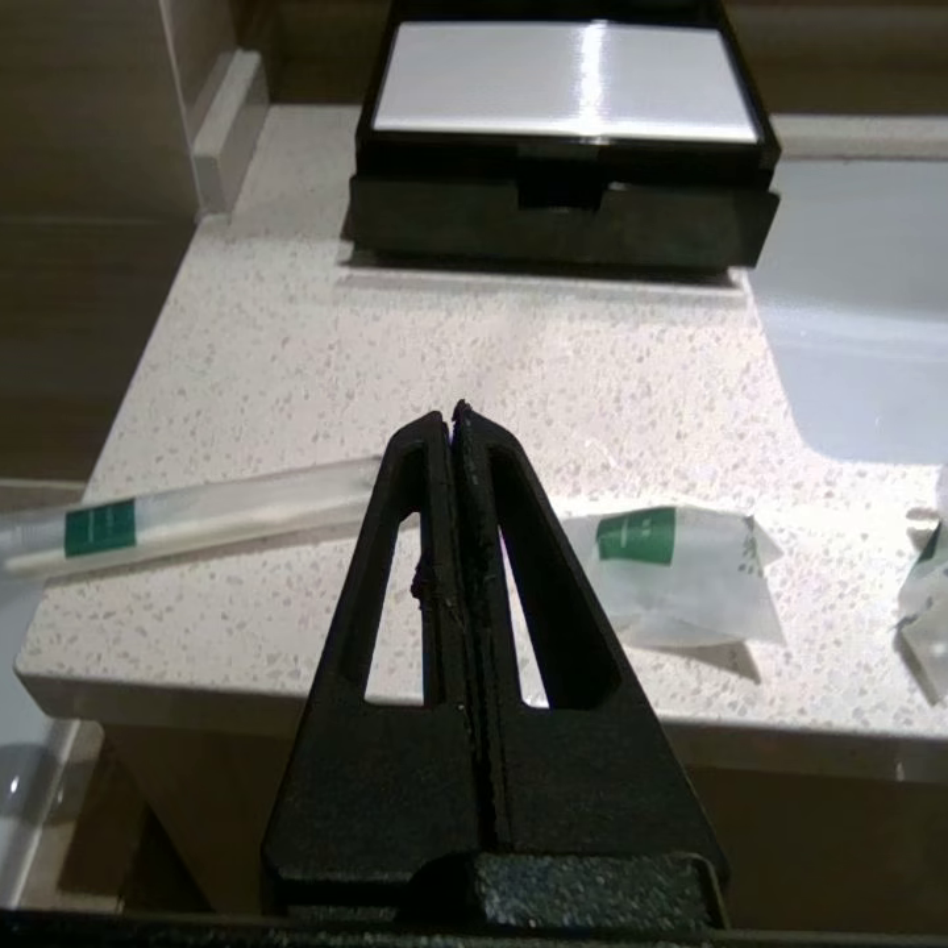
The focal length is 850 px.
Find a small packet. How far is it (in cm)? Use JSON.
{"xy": [674, 561], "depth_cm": 30.0}
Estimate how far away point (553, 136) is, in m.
0.429
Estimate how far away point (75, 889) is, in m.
0.499
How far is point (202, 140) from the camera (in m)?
0.489
